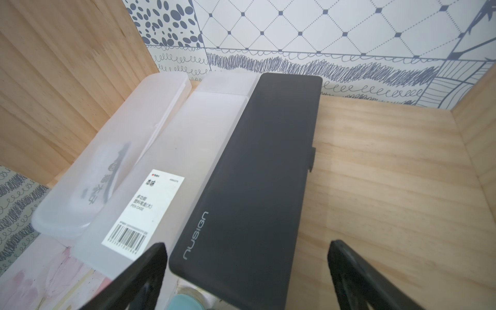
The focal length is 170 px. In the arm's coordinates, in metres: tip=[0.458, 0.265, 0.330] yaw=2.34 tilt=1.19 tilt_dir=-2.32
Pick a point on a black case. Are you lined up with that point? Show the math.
Black case: at (254, 175)
Where the gripper would land if it went straight down: (247, 252)
Gap right in the picture: about 0.005 m
Gap up in the picture: about 0.047 m
Picture right, in the arm's axes = (cos(yaw), sin(yaw)) = (cos(2.34), sin(2.34)) = (-0.696, 0.718)
Picture up, in the arm's axes = (-sin(yaw), cos(yaw)) = (-0.718, -0.696)
Move = gap right * picture right + gap up * picture up = 0.005 * (-0.696, 0.718) + 0.047 * (-0.718, -0.696) = (-0.037, -0.029) m
Goal = tip + move = (0.458, 0.265) + (-0.037, -0.029) = (0.421, 0.236) m
Distance to move = sqrt((-0.037)^2 + (-0.029)^2) = 0.047 m
Lined up (within 0.02 m)? 0.047 >= 0.02, so no
